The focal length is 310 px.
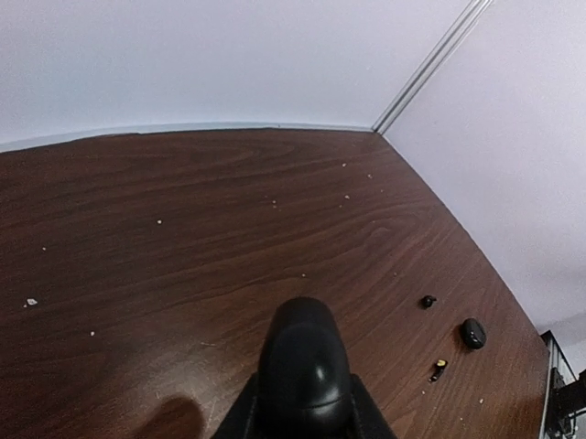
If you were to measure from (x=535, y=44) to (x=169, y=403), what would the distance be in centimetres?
87.1

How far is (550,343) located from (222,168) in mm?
836

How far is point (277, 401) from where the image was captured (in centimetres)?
6.2

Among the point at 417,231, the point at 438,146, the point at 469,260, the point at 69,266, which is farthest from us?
the point at 438,146

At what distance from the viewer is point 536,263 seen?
0.583 meters

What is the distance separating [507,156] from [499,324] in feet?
1.243

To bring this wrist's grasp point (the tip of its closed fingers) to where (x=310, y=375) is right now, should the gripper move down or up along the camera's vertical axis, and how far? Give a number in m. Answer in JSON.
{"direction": "up", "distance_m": 0.019}

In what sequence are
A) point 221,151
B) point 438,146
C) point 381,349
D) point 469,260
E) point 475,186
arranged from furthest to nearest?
1. point 438,146
2. point 475,186
3. point 469,260
4. point 221,151
5. point 381,349

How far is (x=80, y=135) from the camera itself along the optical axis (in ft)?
0.910

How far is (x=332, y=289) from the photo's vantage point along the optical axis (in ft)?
1.073

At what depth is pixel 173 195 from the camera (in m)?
0.298

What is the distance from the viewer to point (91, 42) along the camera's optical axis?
0.731 feet

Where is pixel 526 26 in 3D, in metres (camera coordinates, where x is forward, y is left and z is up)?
(0.464, -0.516, 0.463)

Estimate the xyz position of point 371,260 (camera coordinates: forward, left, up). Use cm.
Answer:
(39.2, -9.1, -4.1)

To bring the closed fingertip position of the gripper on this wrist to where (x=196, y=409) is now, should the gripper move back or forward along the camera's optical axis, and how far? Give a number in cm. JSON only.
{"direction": "forward", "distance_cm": 9.3}

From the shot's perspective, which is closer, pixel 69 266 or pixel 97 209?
pixel 69 266

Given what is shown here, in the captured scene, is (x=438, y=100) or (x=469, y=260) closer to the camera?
(x=469, y=260)

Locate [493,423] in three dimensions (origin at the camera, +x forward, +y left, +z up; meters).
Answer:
(0.309, -0.265, -0.269)

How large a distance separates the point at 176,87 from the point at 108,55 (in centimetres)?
10.5

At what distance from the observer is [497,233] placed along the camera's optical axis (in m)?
0.640

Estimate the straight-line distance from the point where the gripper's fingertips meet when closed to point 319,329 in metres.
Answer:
0.028

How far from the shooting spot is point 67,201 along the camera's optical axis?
22.7cm

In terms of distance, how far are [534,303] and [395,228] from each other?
481mm

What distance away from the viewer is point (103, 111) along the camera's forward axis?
293 mm

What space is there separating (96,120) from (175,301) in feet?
0.792

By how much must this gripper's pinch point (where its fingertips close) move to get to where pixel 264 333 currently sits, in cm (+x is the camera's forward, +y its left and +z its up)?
(16.1, 3.3, -3.7)

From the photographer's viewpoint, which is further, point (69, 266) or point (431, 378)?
point (431, 378)
